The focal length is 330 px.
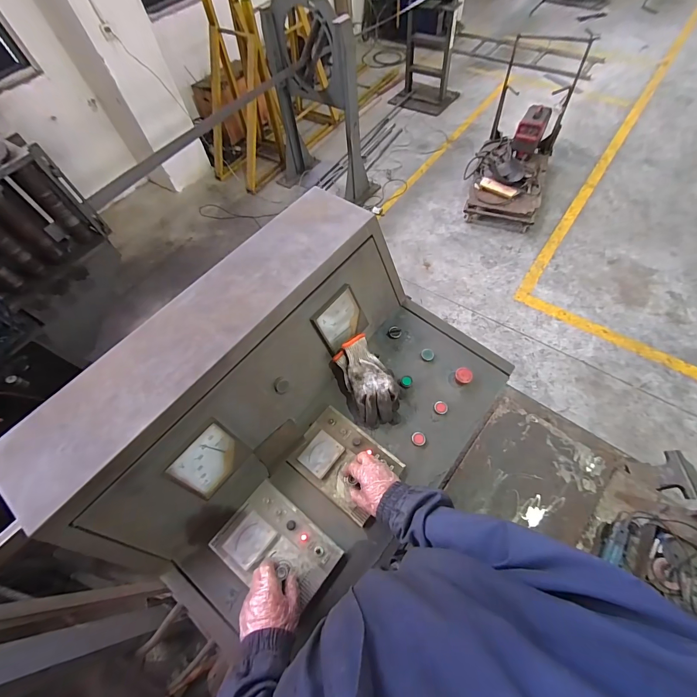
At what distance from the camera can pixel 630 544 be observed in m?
1.171

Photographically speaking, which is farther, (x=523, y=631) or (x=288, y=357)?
(x=288, y=357)

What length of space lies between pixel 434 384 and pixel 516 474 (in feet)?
2.925

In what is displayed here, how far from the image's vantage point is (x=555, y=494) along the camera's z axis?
1.323 meters

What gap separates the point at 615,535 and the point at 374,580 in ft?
4.239

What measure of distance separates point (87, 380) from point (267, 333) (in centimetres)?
29.6

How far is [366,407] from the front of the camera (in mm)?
707

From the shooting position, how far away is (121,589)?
93.1cm

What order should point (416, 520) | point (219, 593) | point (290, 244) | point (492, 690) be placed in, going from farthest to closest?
1. point (290, 244)
2. point (219, 593)
3. point (416, 520)
4. point (492, 690)

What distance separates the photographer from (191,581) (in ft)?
1.898

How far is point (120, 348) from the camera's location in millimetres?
587

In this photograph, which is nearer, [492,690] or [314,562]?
[492,690]

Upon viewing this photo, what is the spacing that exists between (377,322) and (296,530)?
49.3 centimetres

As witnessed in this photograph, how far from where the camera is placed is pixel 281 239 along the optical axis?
719 mm

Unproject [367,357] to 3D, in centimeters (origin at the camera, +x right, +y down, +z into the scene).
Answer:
(4.1, 2.0, 73.4)

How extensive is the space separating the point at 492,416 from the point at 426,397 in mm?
936

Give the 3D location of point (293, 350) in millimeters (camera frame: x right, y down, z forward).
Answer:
(-110, 5, 667)

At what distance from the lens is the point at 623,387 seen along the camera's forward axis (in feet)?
6.961

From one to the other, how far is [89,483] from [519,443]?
1.514m

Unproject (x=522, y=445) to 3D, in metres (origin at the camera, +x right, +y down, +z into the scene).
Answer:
(0.767, 0.432, 1.446)

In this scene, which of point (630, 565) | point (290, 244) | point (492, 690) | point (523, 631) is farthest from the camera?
point (630, 565)

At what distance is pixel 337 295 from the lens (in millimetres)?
717

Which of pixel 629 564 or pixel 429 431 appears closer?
pixel 429 431
